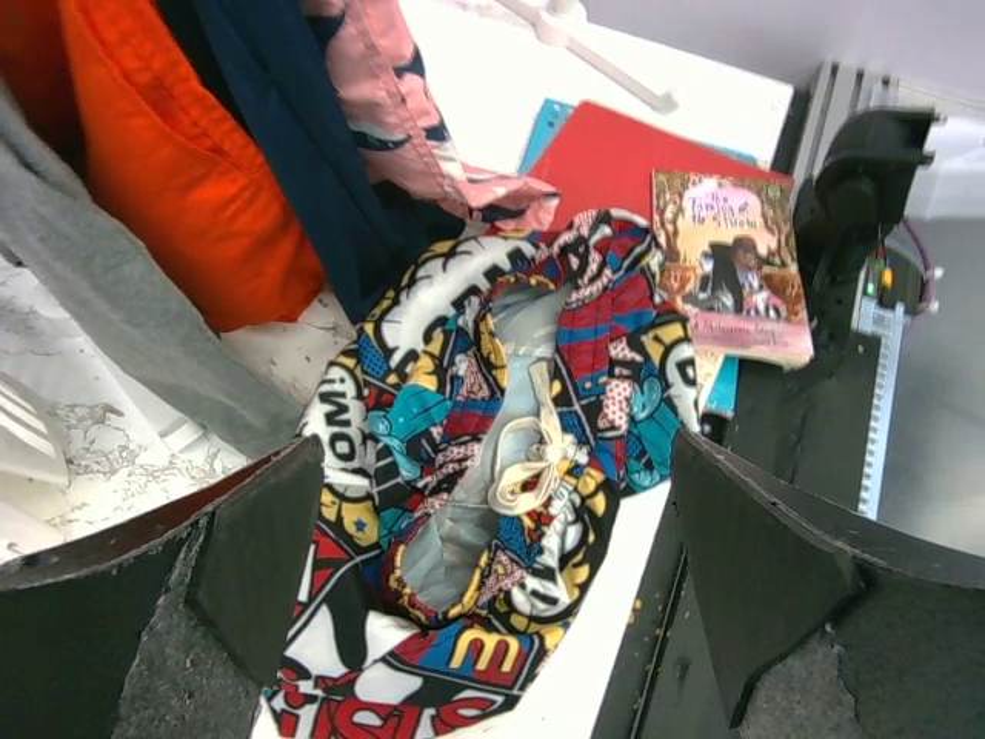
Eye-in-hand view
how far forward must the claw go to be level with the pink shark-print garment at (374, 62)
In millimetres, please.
265 mm
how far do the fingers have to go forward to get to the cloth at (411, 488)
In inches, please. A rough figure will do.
5 in
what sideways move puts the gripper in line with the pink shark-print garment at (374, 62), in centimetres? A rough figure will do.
7 cm to the left
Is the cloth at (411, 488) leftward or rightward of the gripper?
Left
